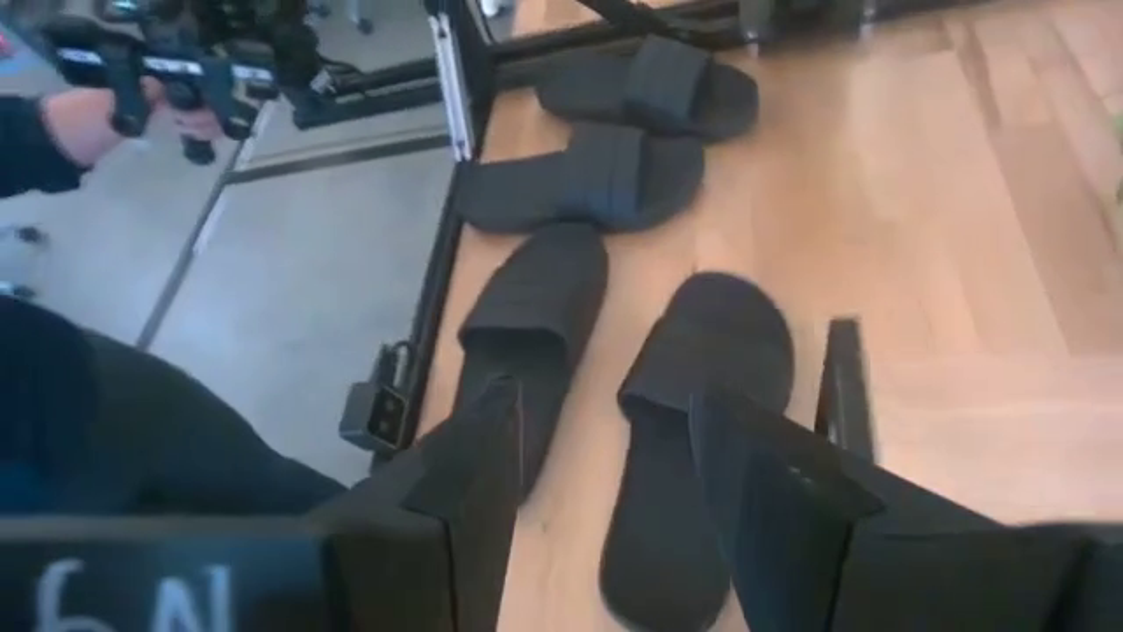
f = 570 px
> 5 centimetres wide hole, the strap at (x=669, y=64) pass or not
No.
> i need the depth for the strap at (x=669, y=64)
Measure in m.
0.561 metres.
